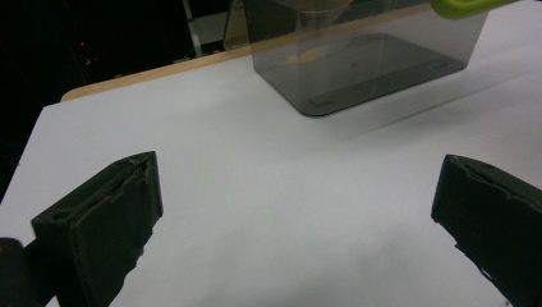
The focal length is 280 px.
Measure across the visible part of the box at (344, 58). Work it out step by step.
Actual size ≈ 25.2 cm
Edge pixels: (253, 58), (469, 58)
Size in pixels = 469 − 253 = 216 px
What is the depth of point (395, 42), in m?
0.259
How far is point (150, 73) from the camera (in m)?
0.455
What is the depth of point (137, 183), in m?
0.071
